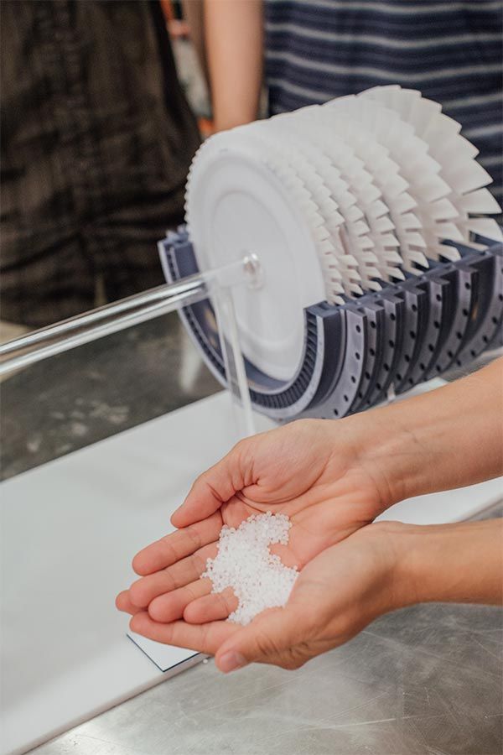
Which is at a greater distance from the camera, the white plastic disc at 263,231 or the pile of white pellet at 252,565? the white plastic disc
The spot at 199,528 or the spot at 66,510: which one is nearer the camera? the spot at 199,528
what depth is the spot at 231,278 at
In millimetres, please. 996 mm
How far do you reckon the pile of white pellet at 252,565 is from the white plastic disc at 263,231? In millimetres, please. 291 mm
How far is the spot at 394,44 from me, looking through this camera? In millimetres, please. 1090 mm
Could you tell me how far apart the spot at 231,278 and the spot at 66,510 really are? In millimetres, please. 227 mm
